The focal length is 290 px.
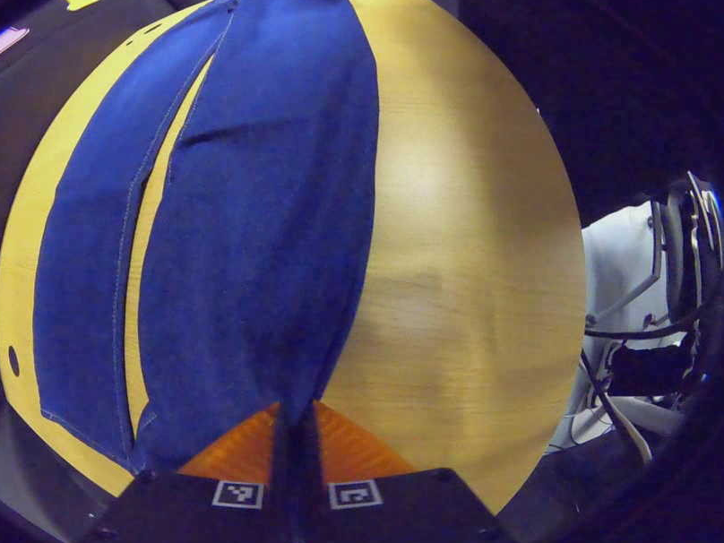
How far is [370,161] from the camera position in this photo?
15.6cm

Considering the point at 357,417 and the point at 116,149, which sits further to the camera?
the point at 116,149

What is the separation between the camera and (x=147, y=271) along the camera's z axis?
0.507ft

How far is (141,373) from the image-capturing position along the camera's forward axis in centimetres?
14.2

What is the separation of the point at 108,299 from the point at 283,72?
0.25 meters

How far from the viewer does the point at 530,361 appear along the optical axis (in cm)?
13.2

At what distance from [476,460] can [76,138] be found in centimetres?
56.1

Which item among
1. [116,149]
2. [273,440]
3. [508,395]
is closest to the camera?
[273,440]

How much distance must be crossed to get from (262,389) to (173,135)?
23.2cm

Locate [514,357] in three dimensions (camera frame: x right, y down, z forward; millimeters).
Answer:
(85, 50, 133)

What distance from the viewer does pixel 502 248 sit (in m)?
0.14

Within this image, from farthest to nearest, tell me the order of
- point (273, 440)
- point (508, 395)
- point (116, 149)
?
point (116, 149) > point (508, 395) > point (273, 440)

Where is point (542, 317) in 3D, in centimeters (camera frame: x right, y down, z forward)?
(10.3, 2.7, 13.6)

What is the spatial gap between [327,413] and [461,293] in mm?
92

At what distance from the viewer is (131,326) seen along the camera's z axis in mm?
150

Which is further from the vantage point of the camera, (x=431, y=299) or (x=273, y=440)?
(x=431, y=299)

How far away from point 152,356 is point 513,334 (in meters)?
0.22

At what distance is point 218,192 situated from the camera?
0.16 m

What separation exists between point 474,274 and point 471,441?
10.3 cm

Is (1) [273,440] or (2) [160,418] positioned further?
(2) [160,418]

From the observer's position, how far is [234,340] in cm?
14.0

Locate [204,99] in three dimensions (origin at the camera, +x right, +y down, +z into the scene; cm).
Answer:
(-12.0, -16.8, 17.3)

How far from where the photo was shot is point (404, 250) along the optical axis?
0.481 ft
